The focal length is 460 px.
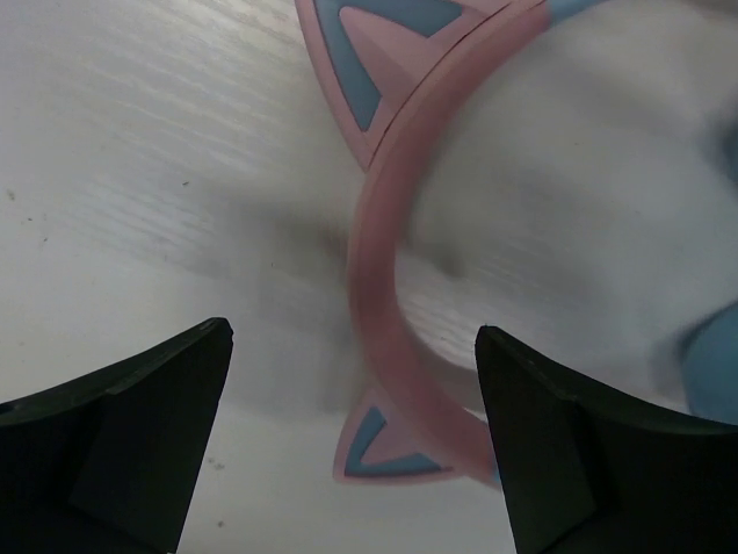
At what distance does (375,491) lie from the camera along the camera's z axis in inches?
8.21

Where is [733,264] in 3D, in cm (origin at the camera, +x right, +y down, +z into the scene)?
(13.2, -0.5, 16.3)

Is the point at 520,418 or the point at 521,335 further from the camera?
the point at 521,335

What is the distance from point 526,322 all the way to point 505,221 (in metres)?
0.042

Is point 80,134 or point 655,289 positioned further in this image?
point 655,289

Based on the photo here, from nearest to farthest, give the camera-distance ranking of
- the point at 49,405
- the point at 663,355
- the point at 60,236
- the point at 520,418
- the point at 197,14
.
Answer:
the point at 49,405 < the point at 520,418 < the point at 197,14 < the point at 60,236 < the point at 663,355

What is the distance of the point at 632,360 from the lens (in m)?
0.180

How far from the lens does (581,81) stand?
0.137 meters

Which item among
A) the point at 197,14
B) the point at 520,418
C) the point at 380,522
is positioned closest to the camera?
the point at 520,418

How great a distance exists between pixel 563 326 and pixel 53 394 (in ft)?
0.524

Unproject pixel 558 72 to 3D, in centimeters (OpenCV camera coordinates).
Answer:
(5.7, -6.1, 13.6)

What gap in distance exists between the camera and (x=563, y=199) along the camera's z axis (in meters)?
0.152

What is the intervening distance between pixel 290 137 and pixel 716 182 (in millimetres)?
141

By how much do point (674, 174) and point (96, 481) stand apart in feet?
0.586

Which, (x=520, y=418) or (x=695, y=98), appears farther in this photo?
(x=695, y=98)

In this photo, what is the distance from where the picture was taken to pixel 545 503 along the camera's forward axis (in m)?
0.088

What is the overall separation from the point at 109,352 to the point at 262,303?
65 millimetres

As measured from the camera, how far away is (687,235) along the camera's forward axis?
0.518 ft

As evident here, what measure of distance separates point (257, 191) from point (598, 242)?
0.388 feet

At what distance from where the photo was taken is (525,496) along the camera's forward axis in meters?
0.100

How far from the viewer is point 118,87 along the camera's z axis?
13.6 centimetres

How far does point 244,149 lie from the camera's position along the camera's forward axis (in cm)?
14.4

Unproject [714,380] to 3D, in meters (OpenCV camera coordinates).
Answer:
(0.127, 0.038, 0.166)
